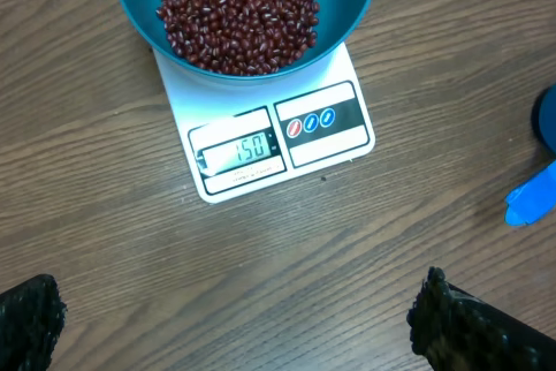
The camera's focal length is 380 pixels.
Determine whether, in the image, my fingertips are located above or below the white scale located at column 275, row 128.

below

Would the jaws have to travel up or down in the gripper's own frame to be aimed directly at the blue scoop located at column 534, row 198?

down

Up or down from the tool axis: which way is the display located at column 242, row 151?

down

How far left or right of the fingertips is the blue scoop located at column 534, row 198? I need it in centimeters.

21.4cm to the right

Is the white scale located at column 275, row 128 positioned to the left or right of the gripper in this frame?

right

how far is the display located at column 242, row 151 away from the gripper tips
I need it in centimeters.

21.2cm

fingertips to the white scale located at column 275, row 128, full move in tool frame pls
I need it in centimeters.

2.5cm to the right, 3.5cm down, 21.5cm forward

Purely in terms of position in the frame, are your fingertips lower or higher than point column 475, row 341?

higher

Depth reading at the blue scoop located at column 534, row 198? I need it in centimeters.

27.3cm

